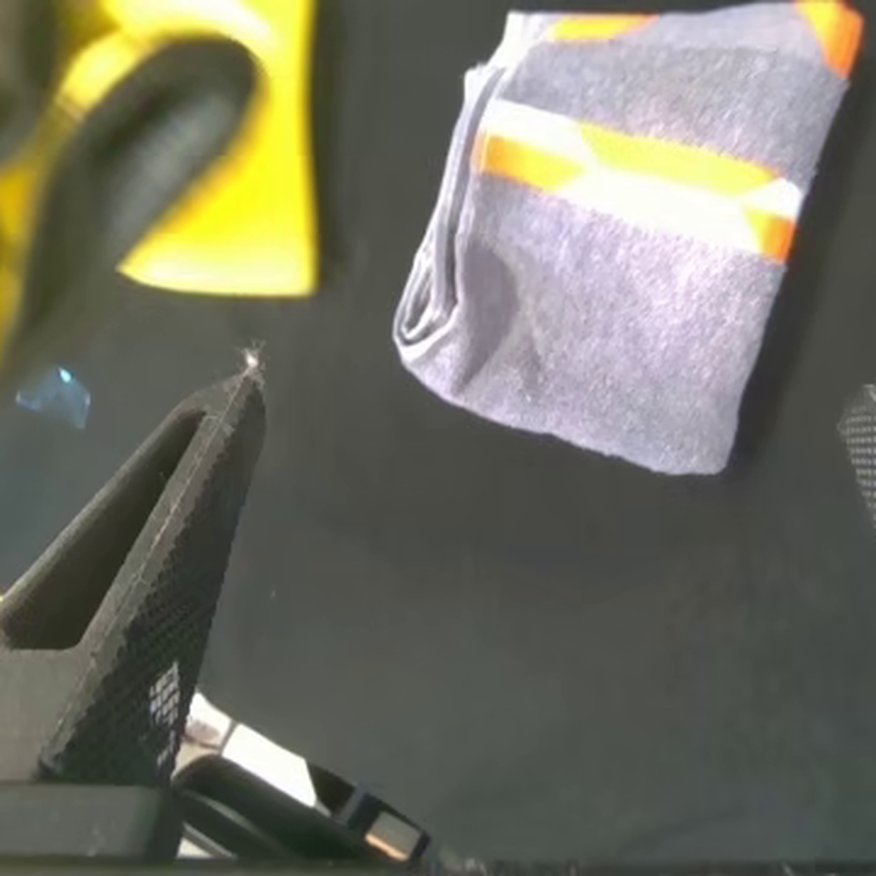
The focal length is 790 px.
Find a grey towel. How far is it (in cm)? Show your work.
Location: (582, 315)
Edge pixels: (450, 145), (788, 248)
Apparent span = √((788 - 450)² + (248 - 145)²) = 353 px
True span ≈ 15.6 cm
Distance = focal length × true span / apparent span = 790 × 15.6 / 353 = 34.9 cm
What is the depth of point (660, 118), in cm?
32.8
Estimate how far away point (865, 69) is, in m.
0.35
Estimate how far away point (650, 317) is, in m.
0.34
